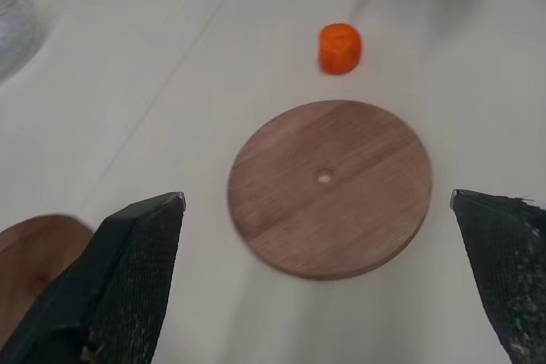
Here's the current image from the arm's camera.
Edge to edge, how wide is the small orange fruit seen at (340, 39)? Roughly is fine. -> 4 centimetres.
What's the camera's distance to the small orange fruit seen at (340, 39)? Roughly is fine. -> 33 centimetres.
